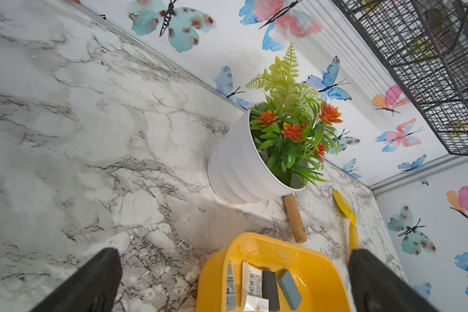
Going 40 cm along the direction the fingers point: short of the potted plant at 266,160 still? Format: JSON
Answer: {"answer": false}
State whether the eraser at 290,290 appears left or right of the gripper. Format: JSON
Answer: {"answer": "right"}
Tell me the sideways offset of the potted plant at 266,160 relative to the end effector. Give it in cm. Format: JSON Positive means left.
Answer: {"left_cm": -4.4}
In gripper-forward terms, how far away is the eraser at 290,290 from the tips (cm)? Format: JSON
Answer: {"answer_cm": 15.2}
